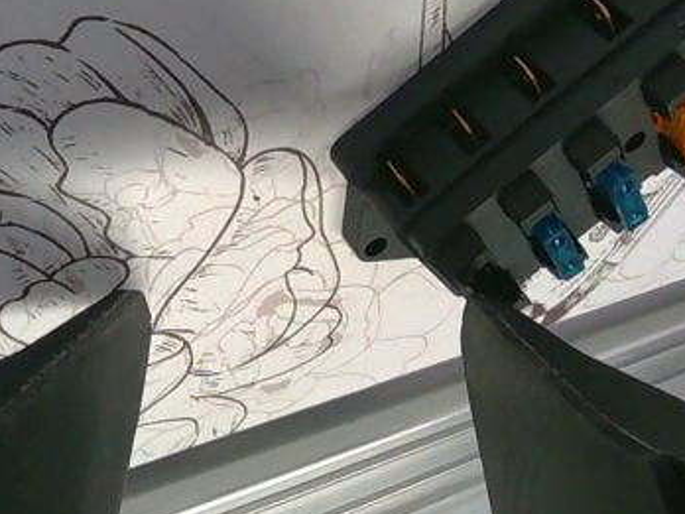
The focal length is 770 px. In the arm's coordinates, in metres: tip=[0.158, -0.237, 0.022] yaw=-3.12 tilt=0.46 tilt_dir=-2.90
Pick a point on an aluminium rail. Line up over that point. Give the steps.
Aluminium rail: pixel (331, 497)
Going straight down, the gripper lands at: (243, 244)
Offset right in the picture ~ 0.023 m
Offset up in the picture ~ -0.141 m
Picture right, in the arm's axes = (cos(yaw), sin(yaw)) = (cos(-3.12), sin(-3.12)) = (-1.000, -0.022)
Picture up, in the arm's axes = (-sin(yaw), cos(yaw)) = (0.022, -1.000)
Move = offset right * picture right + offset up * picture up = 0.023 * (-1.000, -0.022) + (-0.141) * (0.022, -1.000) = (-0.026, 0.140) m
Target = tip + move = (0.158, -0.237) + (-0.026, 0.140) = (0.132, -0.097) m
Length of the move = sqrt((-0.026)**2 + 0.140**2) = 0.142 m
Lined up to begin with (within 0.02 m)? 0.142 >= 0.02, so no
